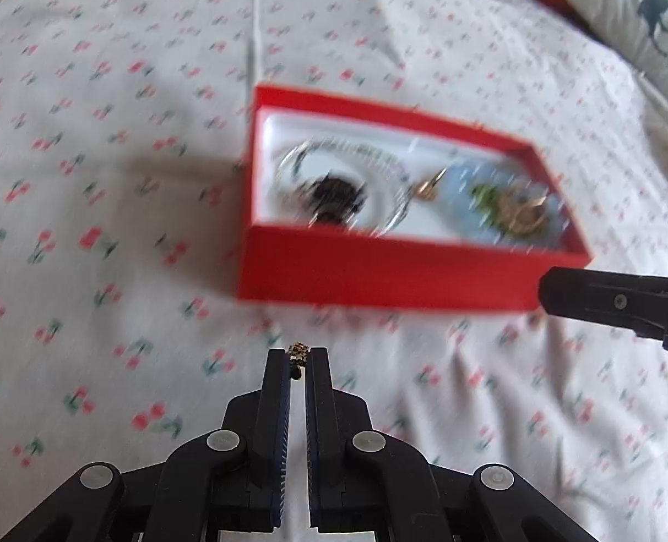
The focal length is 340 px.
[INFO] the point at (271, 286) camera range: 6.8 inches
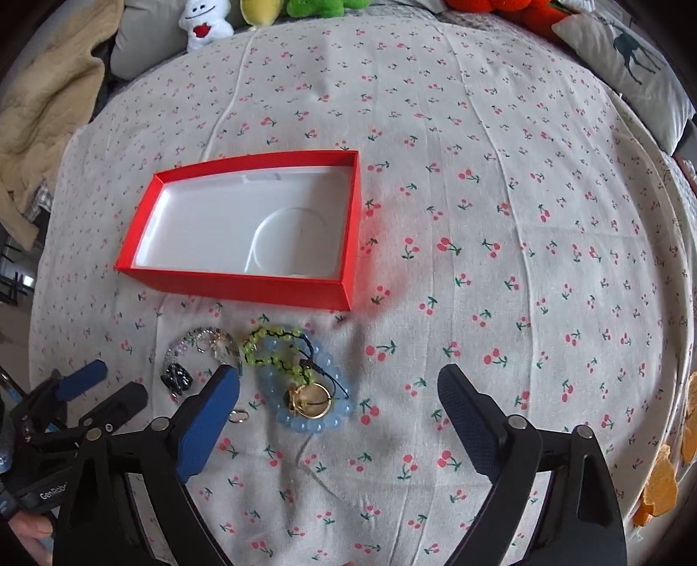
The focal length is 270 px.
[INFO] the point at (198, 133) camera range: 9.9 inches
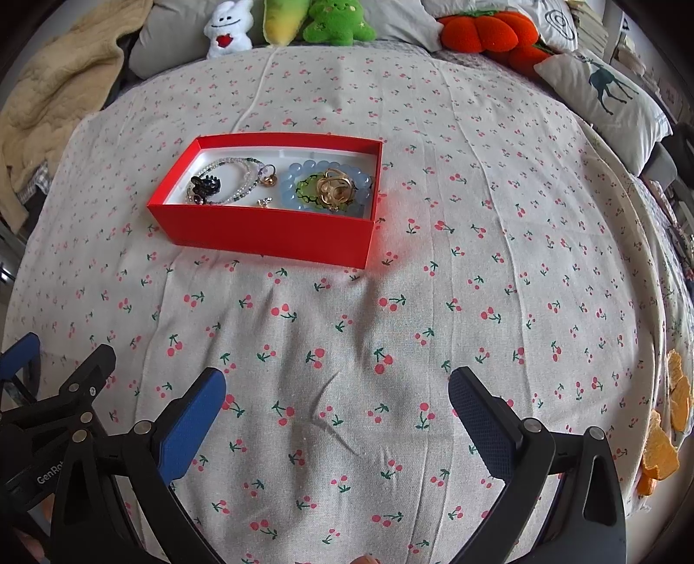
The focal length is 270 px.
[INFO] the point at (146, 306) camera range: 7.2 inches
